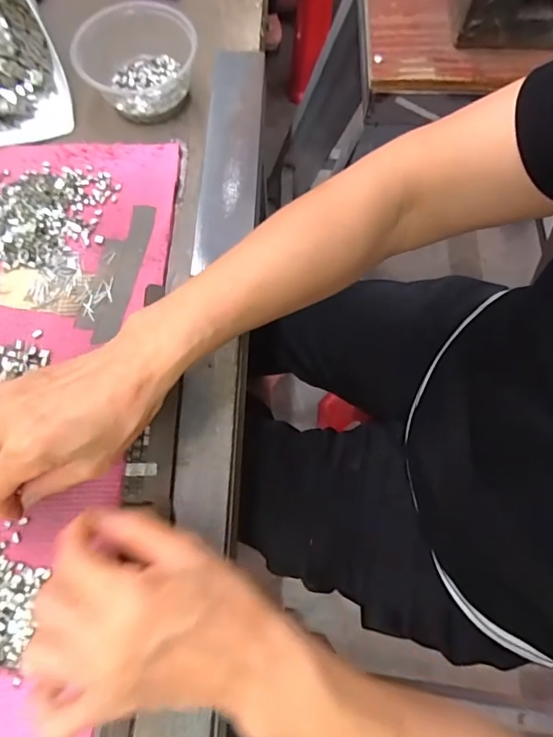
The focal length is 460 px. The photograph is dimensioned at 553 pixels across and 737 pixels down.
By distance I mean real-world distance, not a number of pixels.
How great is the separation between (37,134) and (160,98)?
0.388 feet

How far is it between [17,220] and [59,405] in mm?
204

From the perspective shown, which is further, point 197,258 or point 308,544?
point 308,544

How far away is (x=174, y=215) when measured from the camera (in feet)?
1.278

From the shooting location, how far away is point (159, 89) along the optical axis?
41.6 cm

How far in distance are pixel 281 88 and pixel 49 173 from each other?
3.914ft

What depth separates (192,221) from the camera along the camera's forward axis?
1.268 ft

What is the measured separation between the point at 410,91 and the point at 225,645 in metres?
0.538

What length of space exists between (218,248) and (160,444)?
6.39 inches

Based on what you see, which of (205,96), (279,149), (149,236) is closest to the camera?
(149,236)

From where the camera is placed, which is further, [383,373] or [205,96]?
[383,373]

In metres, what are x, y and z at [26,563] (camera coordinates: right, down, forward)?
(-0.162, 0.126, 0.313)

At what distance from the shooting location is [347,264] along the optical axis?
0.310 metres

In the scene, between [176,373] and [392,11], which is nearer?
[176,373]

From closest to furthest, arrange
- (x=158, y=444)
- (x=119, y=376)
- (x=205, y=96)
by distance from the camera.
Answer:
1. (x=119, y=376)
2. (x=158, y=444)
3. (x=205, y=96)

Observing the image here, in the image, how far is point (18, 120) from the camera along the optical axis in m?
0.410

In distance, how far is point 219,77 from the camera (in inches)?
16.71

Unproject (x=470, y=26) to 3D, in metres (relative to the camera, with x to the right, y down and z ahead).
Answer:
(0.204, -0.361, 0.461)

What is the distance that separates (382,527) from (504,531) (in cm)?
14.8

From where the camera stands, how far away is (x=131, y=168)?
392 millimetres

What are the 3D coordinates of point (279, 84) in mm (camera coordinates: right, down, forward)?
(9, -860, 1333)

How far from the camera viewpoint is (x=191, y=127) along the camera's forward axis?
16.19 inches

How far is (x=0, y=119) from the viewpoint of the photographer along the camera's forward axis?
40.5 cm
